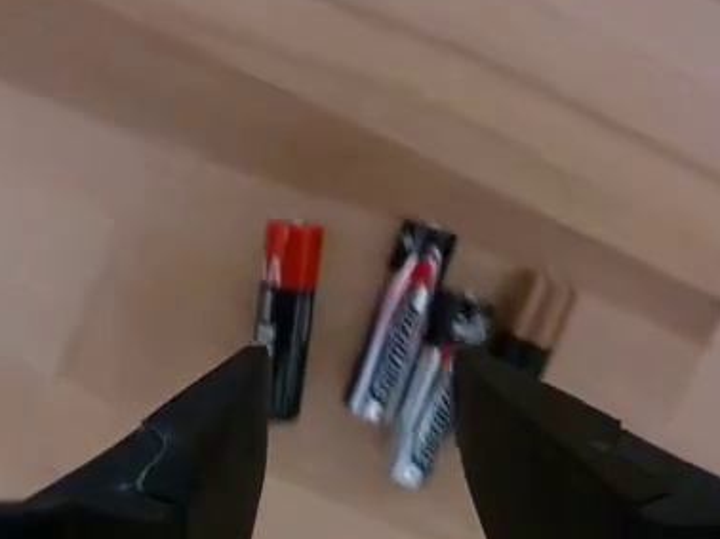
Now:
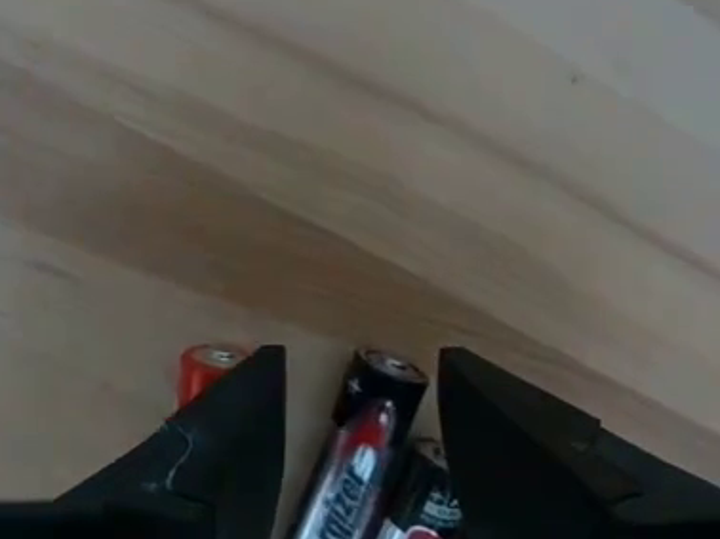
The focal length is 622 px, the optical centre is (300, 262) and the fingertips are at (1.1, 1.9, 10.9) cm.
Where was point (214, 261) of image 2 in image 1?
[285, 156]
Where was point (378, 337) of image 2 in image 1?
[415, 211]
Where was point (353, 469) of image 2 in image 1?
[409, 302]
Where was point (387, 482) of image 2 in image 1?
[431, 316]
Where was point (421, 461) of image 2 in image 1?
[455, 296]
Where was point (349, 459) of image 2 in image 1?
[405, 296]
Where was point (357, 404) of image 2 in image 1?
[407, 254]
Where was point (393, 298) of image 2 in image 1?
[425, 179]
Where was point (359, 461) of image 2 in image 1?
[414, 296]
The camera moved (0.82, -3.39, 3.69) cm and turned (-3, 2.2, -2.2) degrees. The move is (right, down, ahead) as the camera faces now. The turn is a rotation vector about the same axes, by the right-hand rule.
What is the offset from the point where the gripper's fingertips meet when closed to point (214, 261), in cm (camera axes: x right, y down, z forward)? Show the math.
In image 1: (285, 156)
Lens distortion: small
Without the rotation = (285, 156) rotated by (3, -2.2, 2.2) degrees = (266, 121)
Shift in y = 121 - 261 = -140 px
Pixels from centre = 121 - 262 = -141 px
Depth = (focal length * move down - pixels from centre * move ahead) / shift = (622 * (-3.39) - (-141) * 3.69) / (-140) = (-2108.58 - (-520.29)) / (-140) = -1588.29 / (-140) = 11.3 cm
Right of the camera = (x - centre x) * depth / focal length = (214 - 300) * 11.3 / 622 = -1.6 cm
Down from the camera = (y - centre y) * depth / focal length = (261 - 262) * 11.3 / 622 = 0.0 cm
Offset = (right, down, depth) - fingertips = (-1.6, 0.0, 11.3) - (1.1, 1.9, 10.9) = (-2.7, -1.9, 0.4) cm
Between the fingers? maybe
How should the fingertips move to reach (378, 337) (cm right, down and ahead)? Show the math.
In image 1: (415, 211)
Lens distortion: small
Without the rotation = (415, 211) rotated by (3, -2.2, 2.2) degrees = (394, 182)
Shift in y = 182 - 337 = -155 px
Pixels from centre = 182 - 262 = -80 px
Depth = (focal length * move down - pixels from centre * move ahead) / shift = (622 * (-3.39) - (-80) * 3.69) / (-155) = (-2108.58 - (-295.2)) / (-155) = -1813.38 / (-155) = 11.7 cm
Right of the camera = (x - centre x) * depth / focal length = (378 - 300) * 11.7 / 622 = 1.5 cm
Down from the camera = (y - centre y) * depth / focal length = (337 - 262) * 11.7 / 622 = 1.4 cm
Offset = (right, down, depth) - fingertips = (1.5, 1.4, 11.7) - (1.1, 1.9, 10.9) = (0.4, -0.5, 0.8) cm
Between the fingers? maybe
